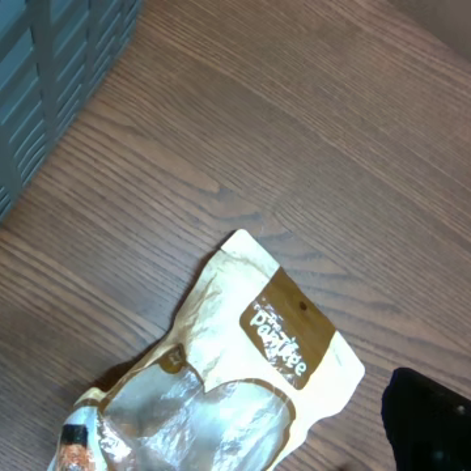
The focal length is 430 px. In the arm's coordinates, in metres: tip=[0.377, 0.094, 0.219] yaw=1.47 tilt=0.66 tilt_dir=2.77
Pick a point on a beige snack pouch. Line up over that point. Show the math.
Beige snack pouch: pixel (251, 370)
Going straight down, the gripper lands at: (115, 334)
Error right in the image ~ 0.092 m
Error up in the image ~ -0.024 m
Image right, in the arm's axes = (cos(yaw), sin(yaw)) = (cos(1.47), sin(1.47)) = (0.101, 0.995)
Image up, in the arm's axes = (-sin(yaw), cos(yaw)) = (-0.995, 0.101)
Move = error right * image right + error up * image up = 0.092 * (0.101, 0.995) + (-0.024) * (-0.995, 0.101) = (0.033, 0.089) m
New position = tip + move = (0.377, 0.094) + (0.033, 0.089) = (0.410, 0.183) m
Distance to move = sqrt(0.033**2 + 0.089**2) = 0.095 m
Already lined up (within 0.02 m)? 0.095 >= 0.02, so no
